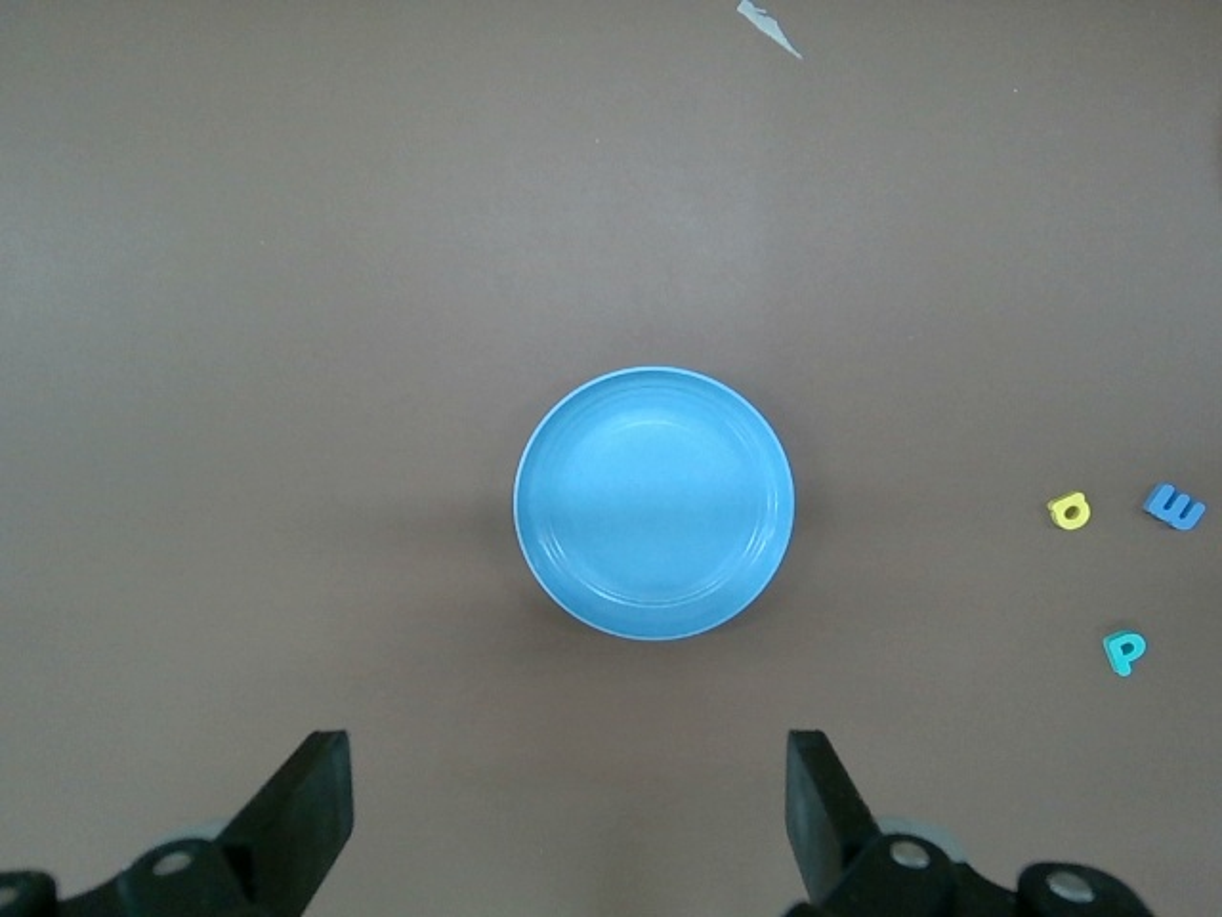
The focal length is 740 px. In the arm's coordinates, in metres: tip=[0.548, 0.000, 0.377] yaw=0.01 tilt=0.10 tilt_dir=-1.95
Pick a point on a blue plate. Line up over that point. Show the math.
Blue plate: at (655, 482)
Where the gripper would land: (622, 458)
Gap right in the image ≈ 0.023 m
Gap up in the image ≈ -0.018 m
Image right, in the arm's axes = (cos(yaw), sin(yaw)) = (cos(0.01), sin(0.01)) = (1.000, 0.010)
Image up, in the arm's axes = (-sin(yaw), cos(yaw)) = (-0.010, 1.000)
Move = gap right × image right + gap up × image up = 0.023 × (1.000, 0.010) + (-0.018) × (-0.010, 1.000) = (0.023, -0.018) m
New position = tip + move = (0.548, 0.000) + (0.023, -0.018) = (0.571, -0.018) m
Distance to move = √(0.023² + (-0.018)²) = 0.029 m
Already lined up (within 0.02 m)? 0.029 ≥ 0.02, so no
